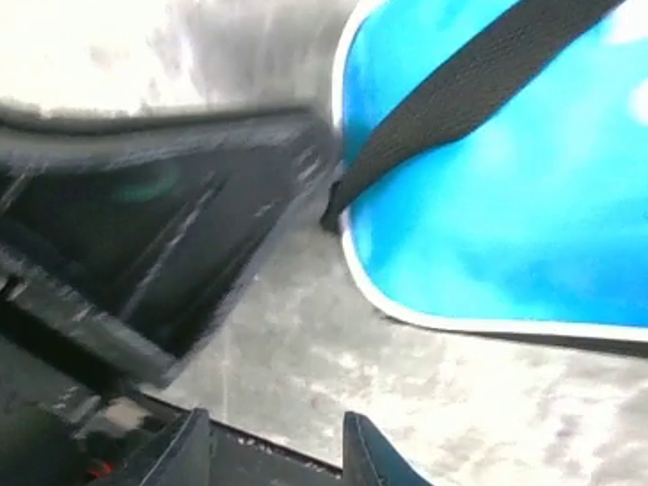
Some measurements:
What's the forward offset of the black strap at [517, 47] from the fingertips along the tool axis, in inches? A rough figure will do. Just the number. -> 3
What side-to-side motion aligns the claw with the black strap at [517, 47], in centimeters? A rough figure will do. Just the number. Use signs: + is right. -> 6
